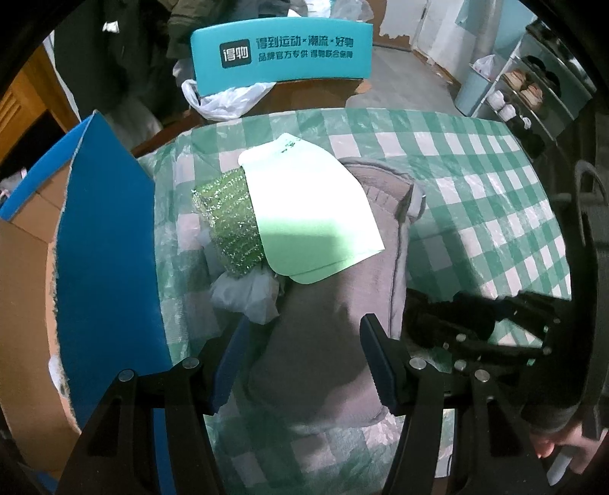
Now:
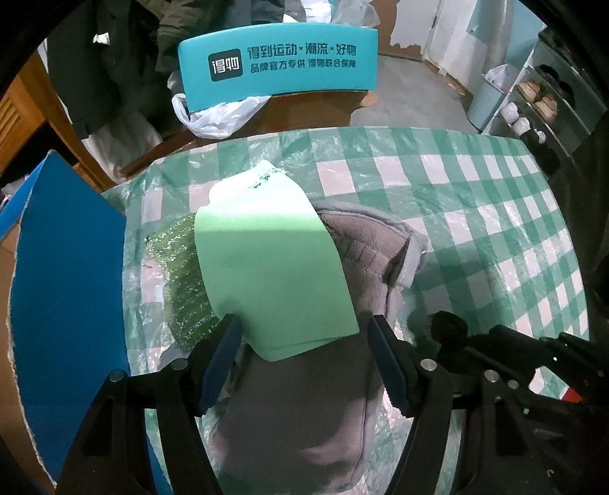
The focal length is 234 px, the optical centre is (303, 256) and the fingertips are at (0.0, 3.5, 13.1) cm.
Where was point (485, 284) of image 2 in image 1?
[474, 238]
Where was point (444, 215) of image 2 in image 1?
[436, 181]
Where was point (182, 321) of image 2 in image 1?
[233, 252]
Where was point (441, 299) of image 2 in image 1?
[439, 247]
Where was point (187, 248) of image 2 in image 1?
[234, 196]
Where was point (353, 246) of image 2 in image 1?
[371, 190]
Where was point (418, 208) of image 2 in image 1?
[413, 174]
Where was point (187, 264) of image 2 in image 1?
[233, 210]
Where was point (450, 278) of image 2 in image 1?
[445, 230]
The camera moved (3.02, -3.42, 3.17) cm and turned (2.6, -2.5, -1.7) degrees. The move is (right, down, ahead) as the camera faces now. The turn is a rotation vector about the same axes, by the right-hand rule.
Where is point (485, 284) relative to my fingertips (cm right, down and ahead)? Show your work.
In image 1: (474, 238)
Lens distortion: too large to triangulate
Depth by eye ≈ 18.7 cm
Right of the camera ≈ 18.9 cm
Down from the camera ≈ 2.9 cm
From the fingertips = (right, down, depth) - fingertips = (18.9, 2.9, 18.7) - (0.0, 3.5, 13.1) = (18.9, -0.6, 5.6) cm
Between the fingers? no
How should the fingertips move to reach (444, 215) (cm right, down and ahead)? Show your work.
In image 1: (436, 181)
Lens distortion: too large to triangulate
Depth by eye ≈ 20.6 cm
Right of the camera ≈ 14.6 cm
Down from the camera ≈ -4.2 cm
From the fingertips = (right, down, depth) - fingertips = (14.6, -4.2, 20.6) - (0.0, 3.5, 13.1) = (14.6, -7.7, 7.5) cm
Between the fingers? no
